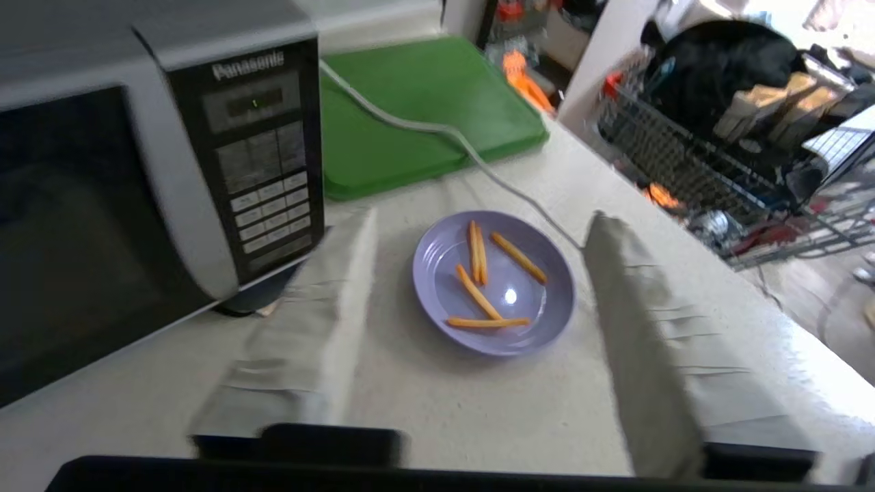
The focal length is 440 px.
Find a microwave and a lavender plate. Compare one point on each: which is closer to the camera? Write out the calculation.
Microwave: at (162, 209), depth ≈ 30.4 cm
Lavender plate: at (521, 298), depth ≈ 55.0 cm
Compare the depths: 30.4 < 55.0
Answer: microwave
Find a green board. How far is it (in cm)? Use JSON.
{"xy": [429, 79], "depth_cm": 74.1}
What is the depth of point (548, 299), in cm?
55.3
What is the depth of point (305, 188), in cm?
39.8
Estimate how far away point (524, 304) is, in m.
0.546
